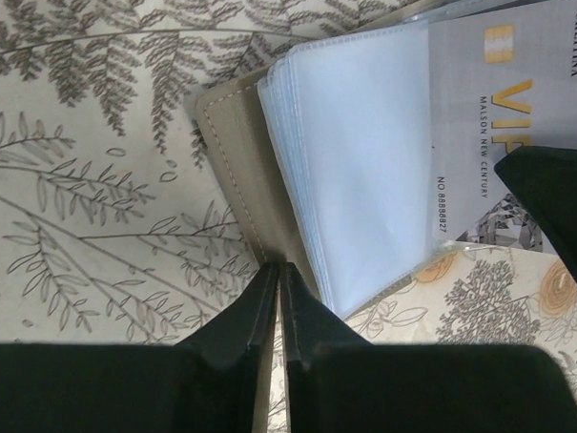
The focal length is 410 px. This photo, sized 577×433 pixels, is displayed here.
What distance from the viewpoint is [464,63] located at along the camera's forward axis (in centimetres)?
14.3

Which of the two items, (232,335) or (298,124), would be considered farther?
(298,124)

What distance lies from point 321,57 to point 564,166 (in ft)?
0.28

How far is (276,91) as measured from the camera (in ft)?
0.39

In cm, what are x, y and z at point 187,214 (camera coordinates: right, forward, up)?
(-3.3, 13.4, 0.1)

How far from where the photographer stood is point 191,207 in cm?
13.4

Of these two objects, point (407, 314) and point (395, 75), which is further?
point (407, 314)

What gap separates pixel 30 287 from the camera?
0.397 ft

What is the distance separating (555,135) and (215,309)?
0.13 metres

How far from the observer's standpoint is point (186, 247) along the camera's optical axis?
0.14m

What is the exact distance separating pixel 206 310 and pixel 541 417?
127 millimetres

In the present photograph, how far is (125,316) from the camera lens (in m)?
0.14

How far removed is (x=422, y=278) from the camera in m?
0.19

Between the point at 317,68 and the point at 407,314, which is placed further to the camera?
the point at 407,314

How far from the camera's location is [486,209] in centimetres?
15.8

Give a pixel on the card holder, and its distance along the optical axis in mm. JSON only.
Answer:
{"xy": [234, 168], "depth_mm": 133}

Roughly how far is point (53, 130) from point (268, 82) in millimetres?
61

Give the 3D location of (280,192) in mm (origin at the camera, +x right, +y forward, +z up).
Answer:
(-3, 141, 8)
